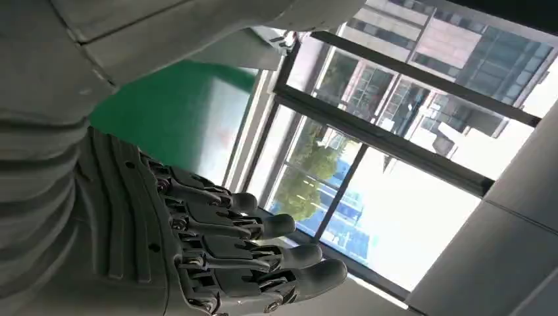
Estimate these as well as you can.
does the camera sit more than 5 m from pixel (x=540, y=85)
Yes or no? no
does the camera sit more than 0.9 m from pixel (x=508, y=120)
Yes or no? yes
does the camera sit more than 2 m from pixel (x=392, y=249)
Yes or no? yes
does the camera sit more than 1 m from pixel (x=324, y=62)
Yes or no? yes
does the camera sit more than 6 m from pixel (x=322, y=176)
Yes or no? no
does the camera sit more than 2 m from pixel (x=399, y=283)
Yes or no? yes
